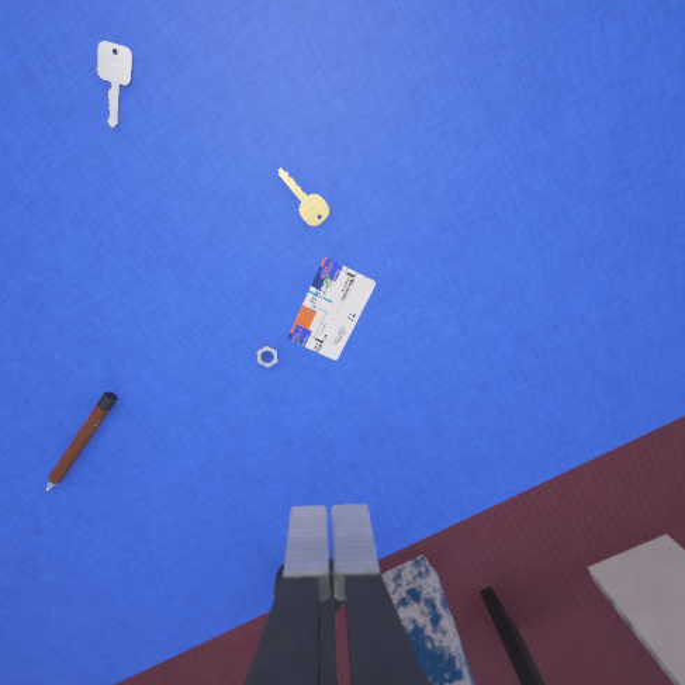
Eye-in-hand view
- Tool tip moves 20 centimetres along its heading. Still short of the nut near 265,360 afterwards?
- yep
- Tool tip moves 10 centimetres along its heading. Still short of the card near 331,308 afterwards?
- yep
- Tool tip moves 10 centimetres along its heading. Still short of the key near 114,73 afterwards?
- yep
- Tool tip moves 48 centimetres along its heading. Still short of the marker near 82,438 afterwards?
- nope
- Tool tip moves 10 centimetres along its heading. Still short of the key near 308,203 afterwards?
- yep
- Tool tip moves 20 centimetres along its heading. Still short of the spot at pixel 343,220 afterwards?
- yep
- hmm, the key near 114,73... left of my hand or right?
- With respect to the fingers, the key near 114,73 is located on the left.
